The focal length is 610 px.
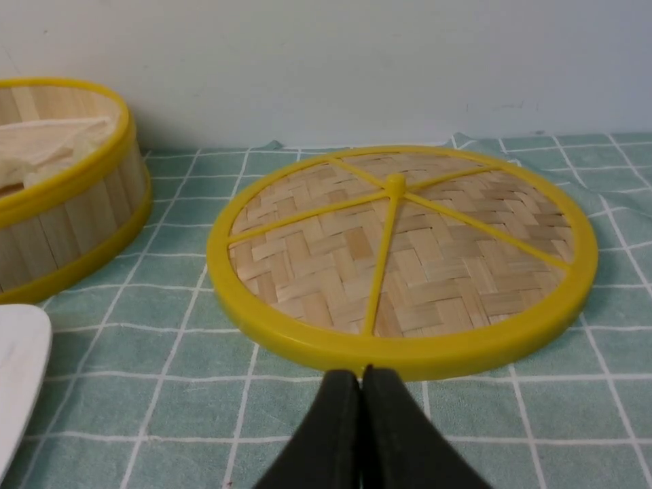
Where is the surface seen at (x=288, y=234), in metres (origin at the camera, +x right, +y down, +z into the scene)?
(-0.024, -0.006, 0.401)

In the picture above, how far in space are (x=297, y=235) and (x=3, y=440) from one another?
0.642 feet

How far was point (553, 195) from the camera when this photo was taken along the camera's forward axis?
1.350 ft

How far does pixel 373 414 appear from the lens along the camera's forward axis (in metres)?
0.096

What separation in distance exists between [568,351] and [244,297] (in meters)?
0.182

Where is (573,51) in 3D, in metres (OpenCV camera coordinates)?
(0.208, -0.163, 0.519)

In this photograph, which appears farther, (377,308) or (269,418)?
(377,308)

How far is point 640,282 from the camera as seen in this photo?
1.216 ft

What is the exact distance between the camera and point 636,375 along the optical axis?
1.015 ft

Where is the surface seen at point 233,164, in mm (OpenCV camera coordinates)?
(-81, -71, 549)

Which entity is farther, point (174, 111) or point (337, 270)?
point (174, 111)

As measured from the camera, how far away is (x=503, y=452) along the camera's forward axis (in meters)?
0.278

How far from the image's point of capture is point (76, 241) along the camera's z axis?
40.8 centimetres

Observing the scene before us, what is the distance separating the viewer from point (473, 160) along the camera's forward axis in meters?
0.472

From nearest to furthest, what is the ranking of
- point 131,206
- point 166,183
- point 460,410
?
point 460,410, point 131,206, point 166,183

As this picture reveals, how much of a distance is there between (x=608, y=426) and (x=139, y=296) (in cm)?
27.8

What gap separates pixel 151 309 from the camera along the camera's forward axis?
38.5 cm

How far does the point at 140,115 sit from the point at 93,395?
0.319m

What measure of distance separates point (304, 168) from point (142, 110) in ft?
0.594

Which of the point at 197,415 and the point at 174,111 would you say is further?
the point at 174,111

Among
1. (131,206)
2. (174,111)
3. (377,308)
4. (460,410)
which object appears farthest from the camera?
(174,111)

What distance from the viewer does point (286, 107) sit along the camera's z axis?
1.841ft

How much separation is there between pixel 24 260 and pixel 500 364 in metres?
0.290
